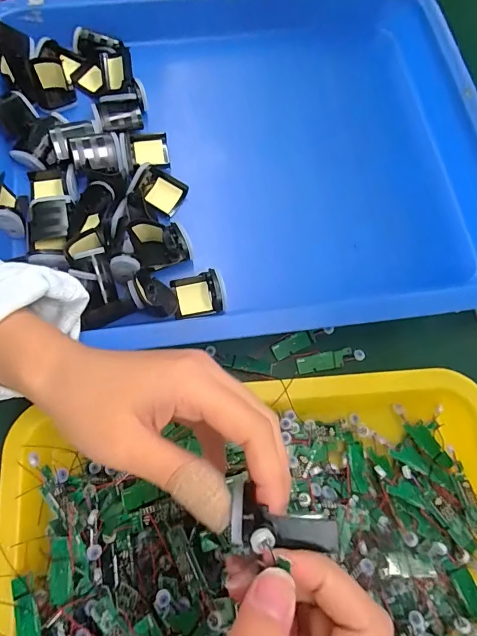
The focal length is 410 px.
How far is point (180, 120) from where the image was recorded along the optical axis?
1.562ft

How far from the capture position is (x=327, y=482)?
29.8cm

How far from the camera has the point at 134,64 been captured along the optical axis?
40.5cm

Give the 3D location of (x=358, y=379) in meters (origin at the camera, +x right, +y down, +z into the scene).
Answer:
(0.080, 0.041, 0.303)

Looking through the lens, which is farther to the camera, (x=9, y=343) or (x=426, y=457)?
(x=426, y=457)

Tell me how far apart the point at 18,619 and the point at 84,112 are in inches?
14.92

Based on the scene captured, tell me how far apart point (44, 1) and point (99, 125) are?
0.442ft

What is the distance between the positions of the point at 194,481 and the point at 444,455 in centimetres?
21.9

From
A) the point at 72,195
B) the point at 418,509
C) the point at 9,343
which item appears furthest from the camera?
the point at 72,195

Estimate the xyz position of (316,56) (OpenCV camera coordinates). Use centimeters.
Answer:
(7.7, -27.1, 42.1)

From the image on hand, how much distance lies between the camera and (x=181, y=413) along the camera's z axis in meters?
0.179

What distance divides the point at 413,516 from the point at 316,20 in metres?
0.431

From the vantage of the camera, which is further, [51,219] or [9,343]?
[51,219]

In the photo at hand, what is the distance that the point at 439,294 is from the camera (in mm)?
315

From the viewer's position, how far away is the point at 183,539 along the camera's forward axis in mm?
252

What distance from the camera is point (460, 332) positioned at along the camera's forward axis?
35.6 cm

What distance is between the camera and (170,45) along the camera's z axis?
0.396 meters

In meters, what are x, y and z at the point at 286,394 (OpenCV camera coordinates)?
(0.030, 0.050, 0.291)

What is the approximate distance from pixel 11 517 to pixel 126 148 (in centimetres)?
29.0

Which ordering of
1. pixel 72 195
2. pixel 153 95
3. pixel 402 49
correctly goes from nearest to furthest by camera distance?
pixel 72 195 → pixel 402 49 → pixel 153 95

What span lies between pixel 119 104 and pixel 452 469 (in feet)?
1.275

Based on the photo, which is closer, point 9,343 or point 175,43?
point 9,343

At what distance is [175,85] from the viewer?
436mm
